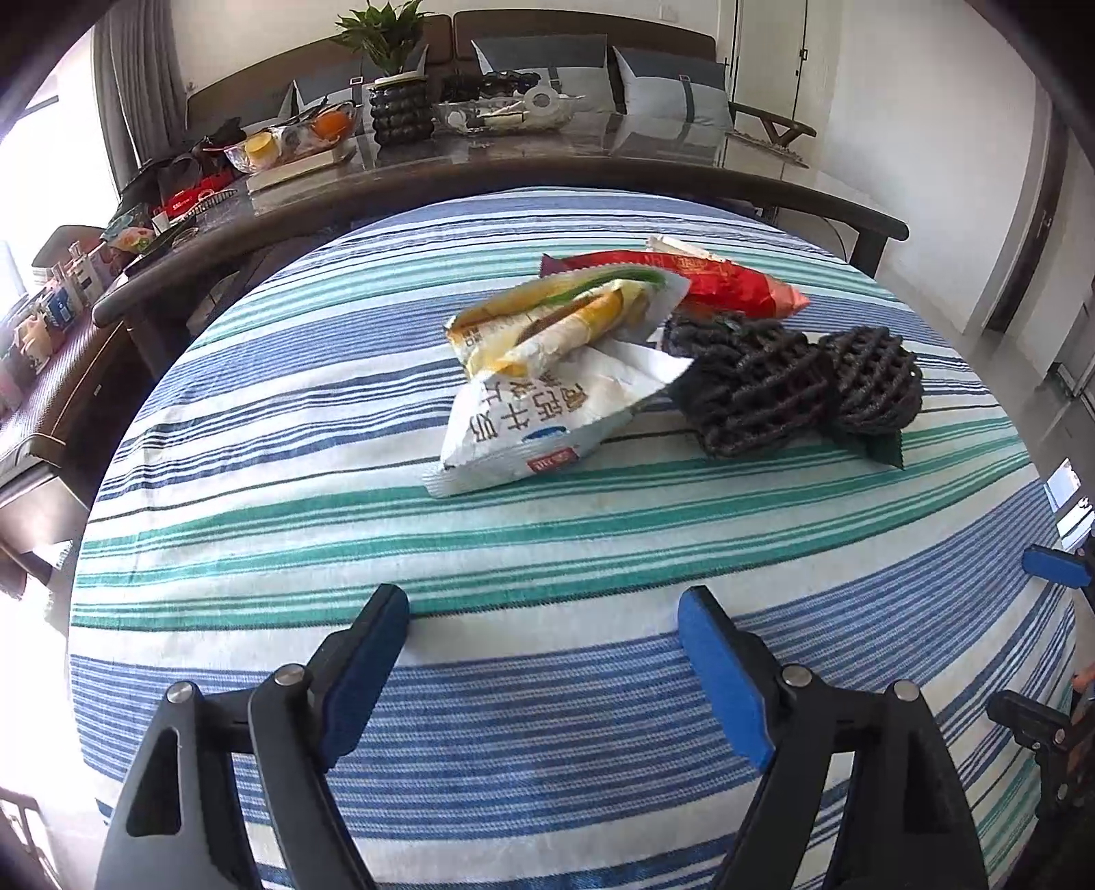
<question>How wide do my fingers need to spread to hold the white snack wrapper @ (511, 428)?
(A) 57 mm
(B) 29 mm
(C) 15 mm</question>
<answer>B</answer>
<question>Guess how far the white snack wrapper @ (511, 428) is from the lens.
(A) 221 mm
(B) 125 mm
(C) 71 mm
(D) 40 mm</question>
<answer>B</answer>
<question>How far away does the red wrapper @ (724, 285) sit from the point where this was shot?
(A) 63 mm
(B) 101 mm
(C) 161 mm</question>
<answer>C</answer>
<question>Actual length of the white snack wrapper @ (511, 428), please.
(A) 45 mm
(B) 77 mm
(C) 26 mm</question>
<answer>B</answer>
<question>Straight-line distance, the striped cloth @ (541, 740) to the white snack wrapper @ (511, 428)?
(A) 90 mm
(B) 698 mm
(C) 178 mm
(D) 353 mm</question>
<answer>A</answer>
